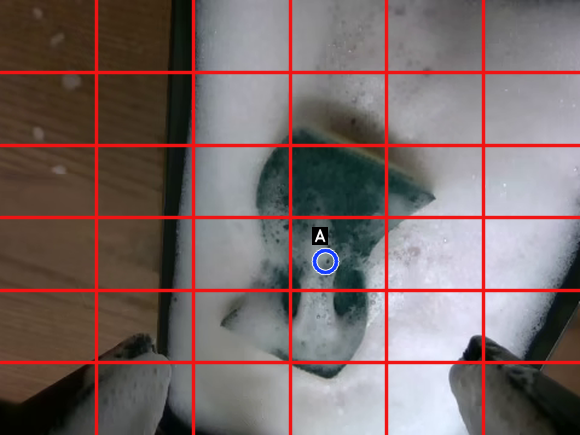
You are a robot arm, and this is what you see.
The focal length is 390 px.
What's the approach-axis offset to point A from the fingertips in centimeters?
9.0 cm

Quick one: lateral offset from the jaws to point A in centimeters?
0.8 cm right

